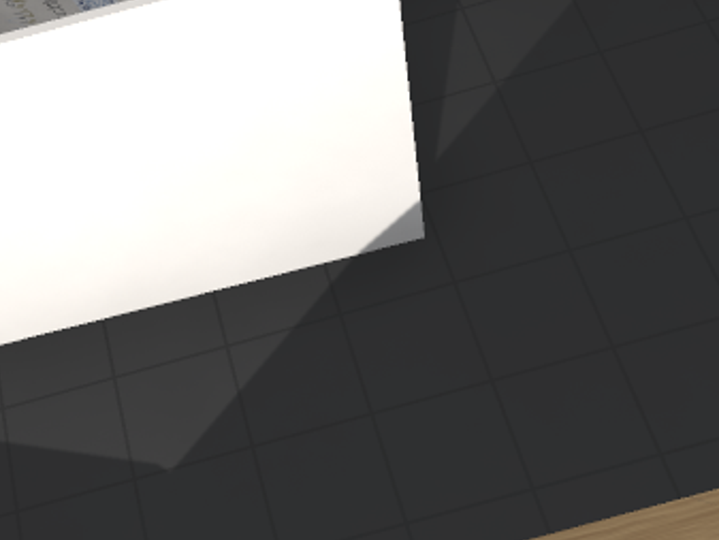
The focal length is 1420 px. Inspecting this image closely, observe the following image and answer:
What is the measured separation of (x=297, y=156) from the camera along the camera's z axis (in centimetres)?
55.1

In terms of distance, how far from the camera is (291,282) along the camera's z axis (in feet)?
1.99

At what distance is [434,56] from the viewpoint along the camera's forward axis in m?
0.67

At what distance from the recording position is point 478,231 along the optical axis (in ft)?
2.01

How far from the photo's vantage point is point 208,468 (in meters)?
0.56

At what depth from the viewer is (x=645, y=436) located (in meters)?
0.55

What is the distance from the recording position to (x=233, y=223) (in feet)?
1.89

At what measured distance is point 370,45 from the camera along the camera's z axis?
1.679 feet
